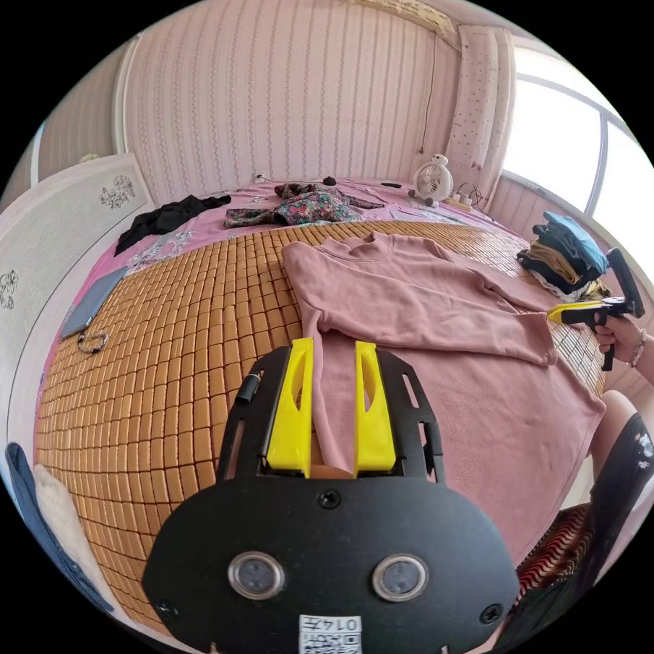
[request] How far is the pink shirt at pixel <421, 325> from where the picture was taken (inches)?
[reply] Roughly 12.0 inches from the viewpoint.
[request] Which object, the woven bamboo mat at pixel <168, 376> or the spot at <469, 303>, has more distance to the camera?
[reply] the spot at <469, 303>
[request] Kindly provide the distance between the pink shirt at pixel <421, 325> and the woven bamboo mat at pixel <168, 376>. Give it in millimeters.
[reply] That's roughly 402 millimeters.
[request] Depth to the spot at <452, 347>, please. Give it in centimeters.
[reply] That's 27.5 centimeters.
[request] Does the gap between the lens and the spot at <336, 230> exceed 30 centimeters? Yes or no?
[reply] yes
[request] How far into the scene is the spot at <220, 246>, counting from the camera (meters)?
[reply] About 0.531 meters from the camera.
